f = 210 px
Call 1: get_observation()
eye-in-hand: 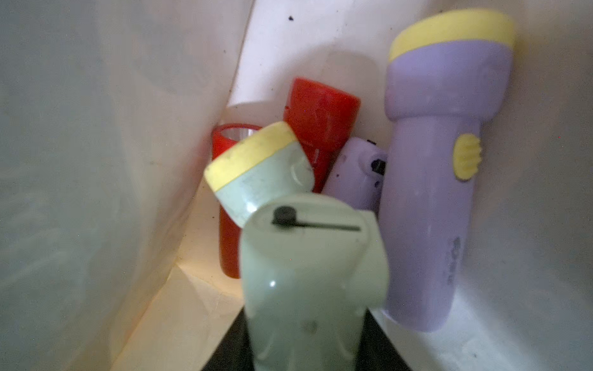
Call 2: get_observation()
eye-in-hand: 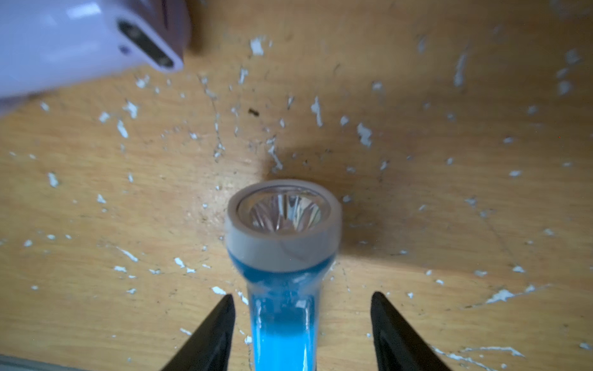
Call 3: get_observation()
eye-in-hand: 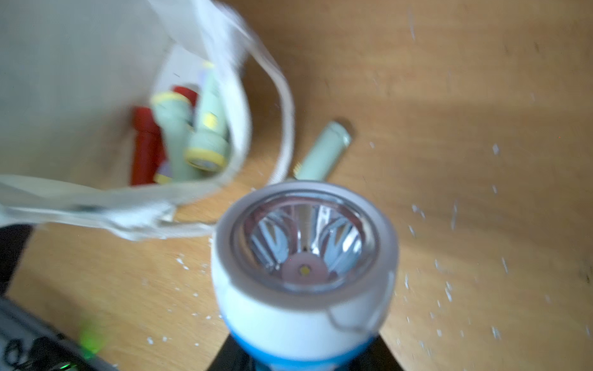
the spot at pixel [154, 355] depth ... 12 inches
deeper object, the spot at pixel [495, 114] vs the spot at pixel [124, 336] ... the spot at pixel [124, 336]
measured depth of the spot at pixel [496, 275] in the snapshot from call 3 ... 9 inches
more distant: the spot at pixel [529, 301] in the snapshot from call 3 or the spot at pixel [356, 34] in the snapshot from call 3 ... the spot at pixel [356, 34] in the snapshot from call 3
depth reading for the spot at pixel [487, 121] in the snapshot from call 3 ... 10 inches
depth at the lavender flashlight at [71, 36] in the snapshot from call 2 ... 3 inches
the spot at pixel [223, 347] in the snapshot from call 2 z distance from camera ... 3 inches
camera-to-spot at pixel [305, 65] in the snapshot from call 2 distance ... 4 inches
